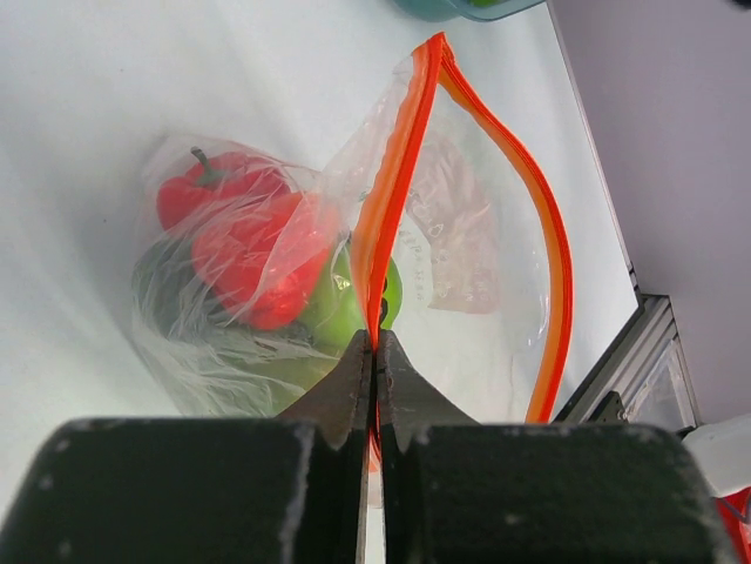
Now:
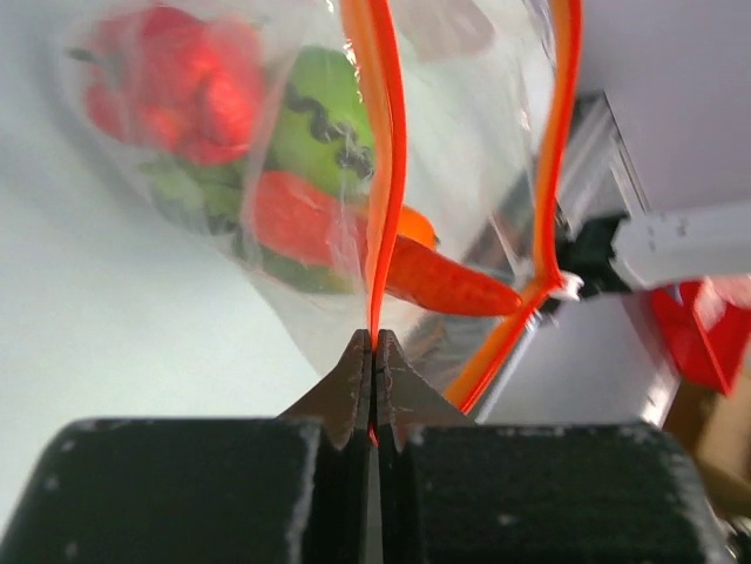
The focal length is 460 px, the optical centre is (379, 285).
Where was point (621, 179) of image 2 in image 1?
[675, 376]
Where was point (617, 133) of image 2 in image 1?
[676, 334]
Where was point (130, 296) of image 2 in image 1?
hidden
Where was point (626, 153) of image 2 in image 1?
[681, 352]
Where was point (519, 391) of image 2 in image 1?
out of view
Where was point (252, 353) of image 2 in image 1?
hidden
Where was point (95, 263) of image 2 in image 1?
hidden
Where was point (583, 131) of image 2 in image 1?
[647, 331]
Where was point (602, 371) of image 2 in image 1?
out of view
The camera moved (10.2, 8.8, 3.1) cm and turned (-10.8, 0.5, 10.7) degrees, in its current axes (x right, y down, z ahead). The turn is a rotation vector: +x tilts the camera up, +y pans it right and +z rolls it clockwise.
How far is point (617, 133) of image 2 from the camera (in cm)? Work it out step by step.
In image 1: (676, 334)
Lens distortion: small
With the camera's turn undone = (676, 334) rotated by (10.8, -0.5, -10.7) degrees = (669, 192)
Parallax in y = 192 - 133 = 59 px
Pixels from centre = 192 - 285 = -93 px
Depth = (focal length * move down - pixels from centre * move ahead) / parallax = (460 * 8.8 - (-93) * 3.1) / 59 = (4048 - (-288.3)) / 59 = 4336.3 / 59 = 73.5 cm
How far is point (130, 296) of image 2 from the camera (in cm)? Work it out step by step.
In image 1: hidden, so can't triangulate
Estimated depth ~ 33.7 cm
